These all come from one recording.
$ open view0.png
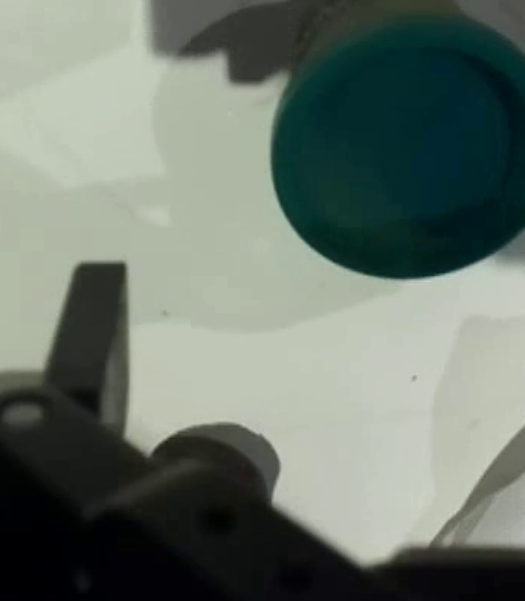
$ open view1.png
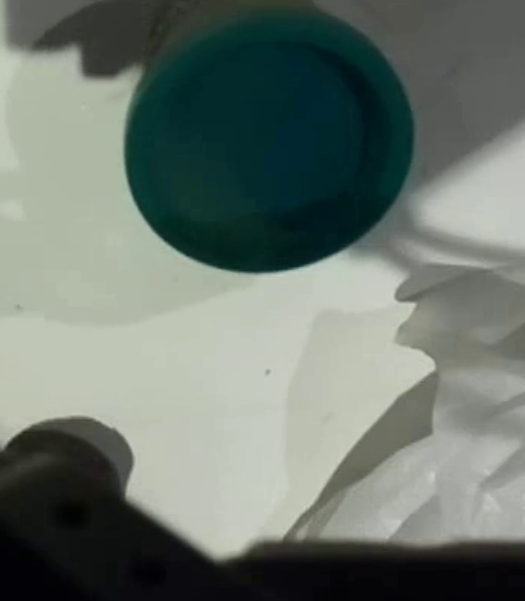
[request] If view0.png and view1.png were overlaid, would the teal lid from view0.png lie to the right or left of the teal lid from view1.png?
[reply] Right.
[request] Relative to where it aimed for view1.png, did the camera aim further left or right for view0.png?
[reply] Left.
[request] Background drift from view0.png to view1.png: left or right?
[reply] Left.
